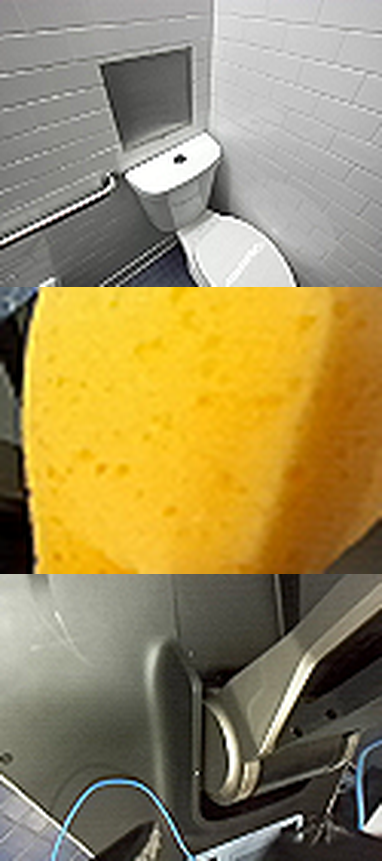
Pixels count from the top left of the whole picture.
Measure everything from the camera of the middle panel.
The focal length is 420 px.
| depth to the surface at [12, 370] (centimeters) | 45.6 |
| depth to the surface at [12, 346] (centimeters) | 46.5 |
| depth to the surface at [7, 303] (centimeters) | 75.1 |
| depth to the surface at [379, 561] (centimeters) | 33.6 |
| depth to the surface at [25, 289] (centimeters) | 72.6 |
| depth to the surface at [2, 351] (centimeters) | 45.6 |
